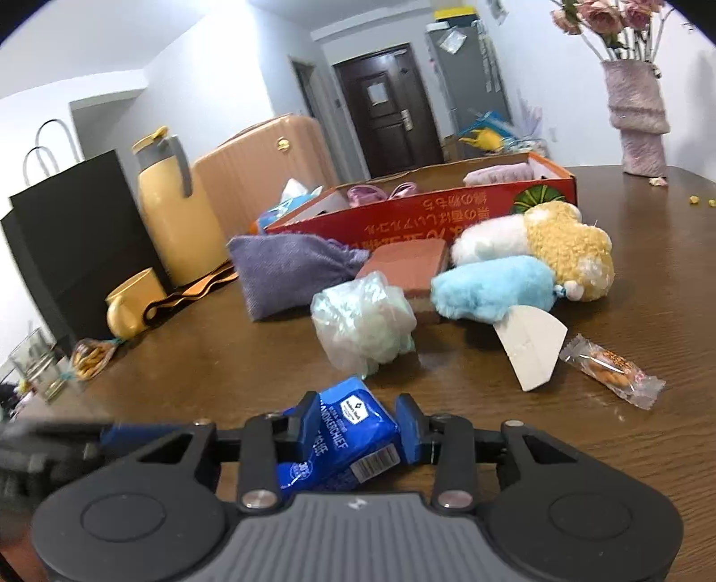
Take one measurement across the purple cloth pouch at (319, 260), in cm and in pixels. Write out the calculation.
Real size: about 12.3 cm
Edge pixels: (239, 281), (366, 249)
Size in pixels = sqrt((366 - 239)^2 + (281 - 249)^2) = 131 px
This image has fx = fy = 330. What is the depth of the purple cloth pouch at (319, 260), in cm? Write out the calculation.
Distance = focal length * real size / size in pixels = 330 * 12.3 / 131 = 31.0 cm
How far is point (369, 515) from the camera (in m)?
0.05
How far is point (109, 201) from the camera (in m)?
0.45
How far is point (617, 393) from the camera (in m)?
0.13
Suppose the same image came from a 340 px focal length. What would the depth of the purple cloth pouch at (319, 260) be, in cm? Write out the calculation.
Distance = focal length * real size / size in pixels = 340 * 12.3 / 131 = 31.9 cm
